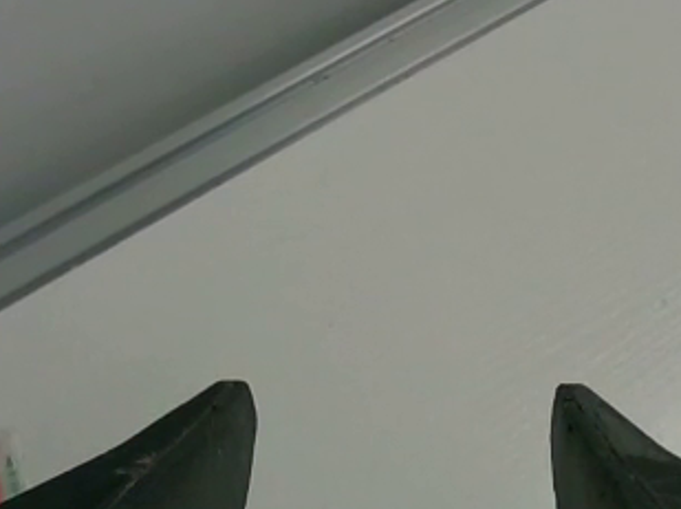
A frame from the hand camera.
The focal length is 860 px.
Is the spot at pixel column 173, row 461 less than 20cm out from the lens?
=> yes
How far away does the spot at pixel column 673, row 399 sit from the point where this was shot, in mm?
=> approx. 382mm
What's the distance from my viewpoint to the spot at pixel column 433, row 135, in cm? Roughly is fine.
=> approx. 46cm
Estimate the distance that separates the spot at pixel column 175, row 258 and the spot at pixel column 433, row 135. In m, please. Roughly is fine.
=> approx. 0.15m
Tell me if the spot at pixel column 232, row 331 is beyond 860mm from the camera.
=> no
